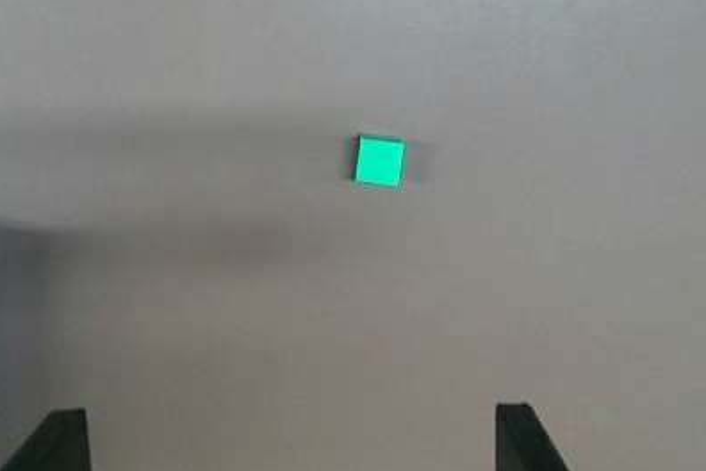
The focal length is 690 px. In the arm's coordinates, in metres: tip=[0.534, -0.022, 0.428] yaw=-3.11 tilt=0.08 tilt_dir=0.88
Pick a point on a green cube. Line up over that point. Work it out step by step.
Green cube: at (380, 154)
Going straight down, the gripper lands at: (348, 148)
Error right in the image ≈ 0.027 m
Error up in the image ≈ -0.002 m
Image right, in the arm's axes = (cos(yaw), sin(yaw)) = (cos(-3.11), sin(-3.11)) = (-1.000, -0.032)
Image up, in the arm's axes = (-sin(yaw), cos(yaw)) = (0.032, -1.000)
Move = error right × image right + error up × image up = 0.027 × (-1.000, -0.032) + (-0.002) × (0.032, -1.000) = (-0.027, 0.001) m
New position = tip + move = (0.534, -0.022) + (-0.027, 0.001) = (0.507, -0.021) m
Distance to move = √((-0.027)² + 0.001²) = 0.027 m
Already lined up (within 0.02 m)? 0.027 ≥ 0.02, so no
